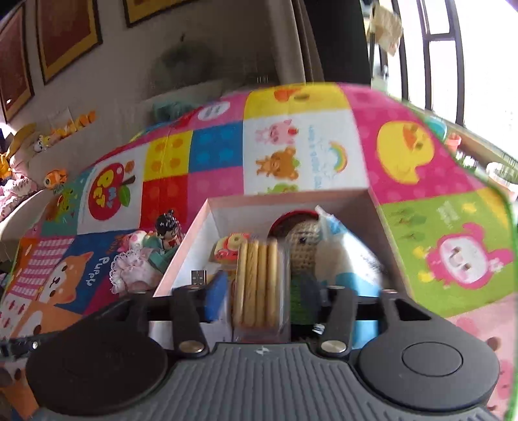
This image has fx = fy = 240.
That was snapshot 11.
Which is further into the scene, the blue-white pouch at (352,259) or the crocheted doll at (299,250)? crocheted doll
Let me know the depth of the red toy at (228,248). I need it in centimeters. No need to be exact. 28
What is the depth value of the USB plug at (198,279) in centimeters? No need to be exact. 19
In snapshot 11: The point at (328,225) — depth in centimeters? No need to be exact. 19
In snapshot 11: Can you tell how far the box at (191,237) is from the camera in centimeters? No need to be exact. 24
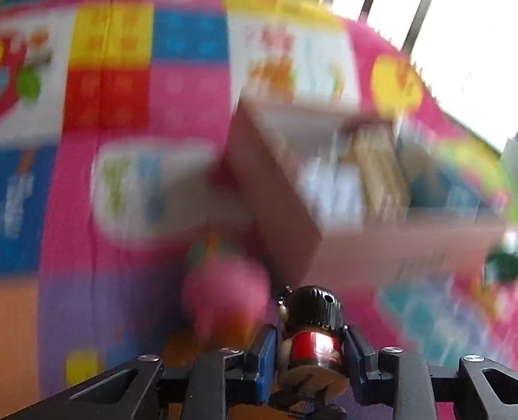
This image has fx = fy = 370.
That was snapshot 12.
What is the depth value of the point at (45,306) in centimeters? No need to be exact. 19
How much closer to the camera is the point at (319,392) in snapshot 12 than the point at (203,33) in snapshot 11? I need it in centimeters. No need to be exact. 84
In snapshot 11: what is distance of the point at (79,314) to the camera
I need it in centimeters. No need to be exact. 24
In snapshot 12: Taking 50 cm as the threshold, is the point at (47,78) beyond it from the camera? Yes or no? no
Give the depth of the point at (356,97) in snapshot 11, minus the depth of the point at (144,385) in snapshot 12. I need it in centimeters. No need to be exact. 33
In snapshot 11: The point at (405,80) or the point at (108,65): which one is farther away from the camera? point at (405,80)
